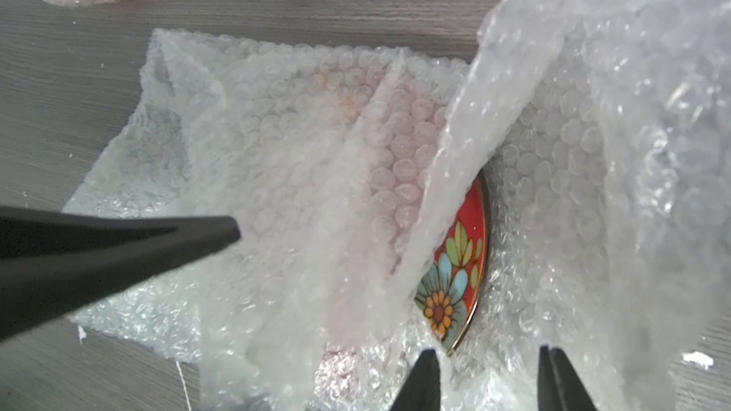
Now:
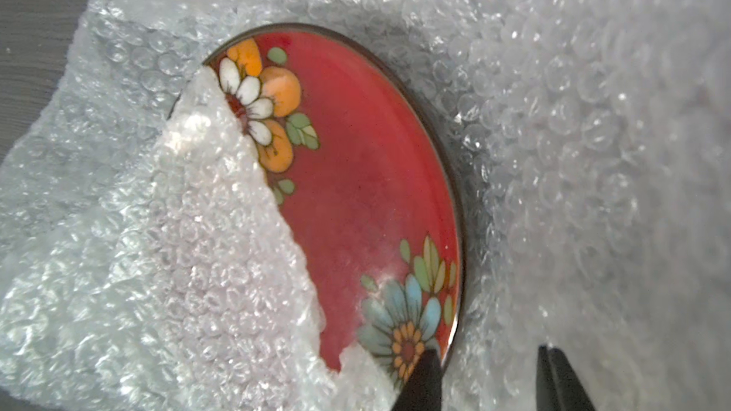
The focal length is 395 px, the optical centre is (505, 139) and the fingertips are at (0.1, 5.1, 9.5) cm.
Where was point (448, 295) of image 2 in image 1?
[475, 265]
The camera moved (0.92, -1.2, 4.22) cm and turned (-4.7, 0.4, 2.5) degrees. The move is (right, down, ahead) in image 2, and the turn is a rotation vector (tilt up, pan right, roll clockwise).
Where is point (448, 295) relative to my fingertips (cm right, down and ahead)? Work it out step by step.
In image 1: (475, 265)
Lens distortion: small
With the camera's turn undone = (475, 265) rotated by (4.7, -0.4, -2.5) degrees = (478, 231)
Disparity in y = 231 − 295 = -64 px
Pixels from centre = 231 − 139 = 92 px
Depth = (focal length × move down − pixels from centre × move ahead) / disparity = (395 × (-1.2) − 92 × 4.22) / (-64) = (-474 − 388.24) / (-64) = -862.24 / (-64) = 13.5 cm
Right of the camera ≈ -1.9 cm
Down from the camera ≈ 5.0 cm
From the fingertips = (right, down, depth) − fingertips = (-1.9, 5.0, 13.5) − (0.1, 5.1, 9.5) = (-2.0, -0.1, 4.0) cm
Between the fingers? no
